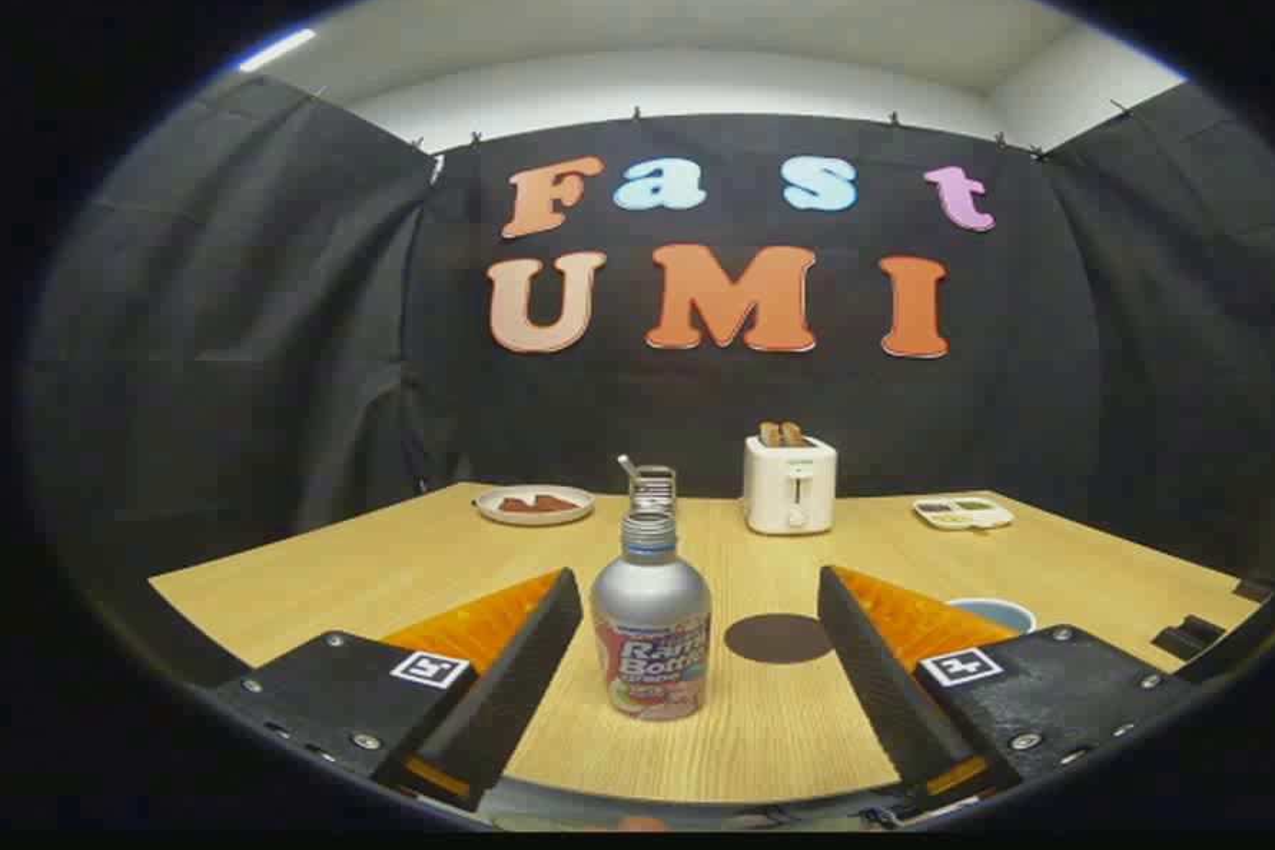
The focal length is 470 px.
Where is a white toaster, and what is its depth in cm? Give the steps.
Location: (790, 482)
Opposite edges: (744, 485), (834, 485)
Size in the image = 834 - 744 = 90 px
Actual size ≈ 12.6 cm
Depth = focal length × actual size / size in the image = 470 × 12.6 / 90 = 65.8 cm
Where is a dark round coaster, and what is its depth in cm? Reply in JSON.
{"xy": [777, 638], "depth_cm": 35.2}
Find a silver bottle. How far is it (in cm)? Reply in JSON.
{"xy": [648, 624], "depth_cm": 21.8}
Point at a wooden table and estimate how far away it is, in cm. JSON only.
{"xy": [389, 568], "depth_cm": 46.1}
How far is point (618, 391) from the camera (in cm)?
90.3
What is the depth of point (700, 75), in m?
0.956
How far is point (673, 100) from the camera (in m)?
0.960
